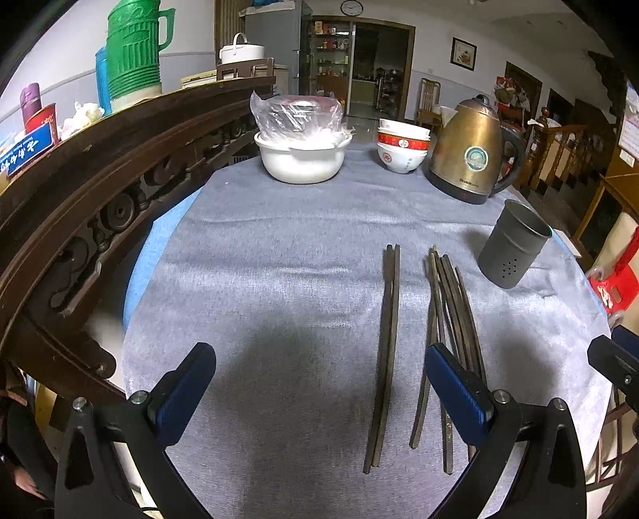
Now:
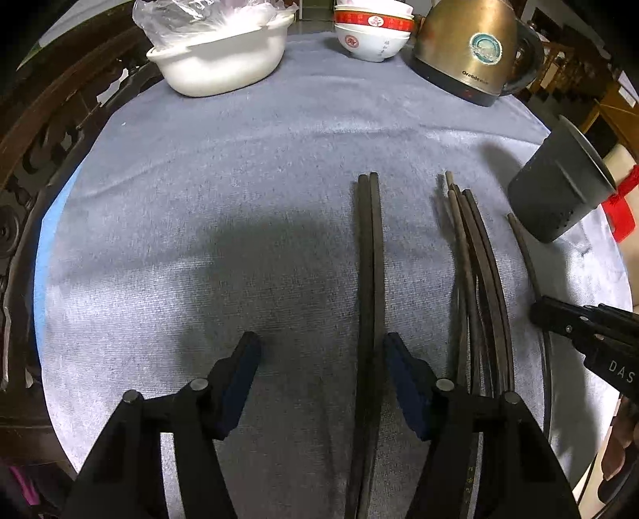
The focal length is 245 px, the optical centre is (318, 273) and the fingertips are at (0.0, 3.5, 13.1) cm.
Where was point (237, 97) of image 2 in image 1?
[313, 190]
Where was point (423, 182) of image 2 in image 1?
[419, 252]
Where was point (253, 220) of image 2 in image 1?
[324, 260]
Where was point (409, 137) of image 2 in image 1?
[414, 227]
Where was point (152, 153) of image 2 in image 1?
[257, 210]
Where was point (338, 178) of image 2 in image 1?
[371, 246]
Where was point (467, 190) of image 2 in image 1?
[445, 255]
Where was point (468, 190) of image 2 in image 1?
[446, 255]
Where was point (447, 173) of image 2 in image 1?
[433, 246]
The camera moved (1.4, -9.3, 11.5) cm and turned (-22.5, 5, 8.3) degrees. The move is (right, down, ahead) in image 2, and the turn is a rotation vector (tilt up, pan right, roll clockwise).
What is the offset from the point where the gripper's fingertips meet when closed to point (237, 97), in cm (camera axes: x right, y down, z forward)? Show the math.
Match in image 1: (313, 190)
Lens distortion: too large to triangulate
Estimated depth ≈ 20.7 cm
Right of the camera ≈ -8.9 cm
Down from the camera ≈ -19.3 cm
From the fingertips = (right, down, depth) − fingertips = (-8.9, -19.3, 20.7) − (0.0, 3.5, 13.1) = (-8.9, -22.8, 7.6) cm
Between the fingers? no
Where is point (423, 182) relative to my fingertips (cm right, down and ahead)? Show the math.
Match in image 1: (419, 252)
Lens distortion: too large to triangulate
Estimated depth ≈ 16.8 cm
Right of the camera ≈ 8.1 cm
Down from the camera ≈ -7.1 cm
From the fingertips = (right, down, depth) − fingertips = (8.1, -7.1, 16.8) − (0.0, 3.5, 13.1) = (8.1, -10.6, 3.7) cm
Between the fingers? no
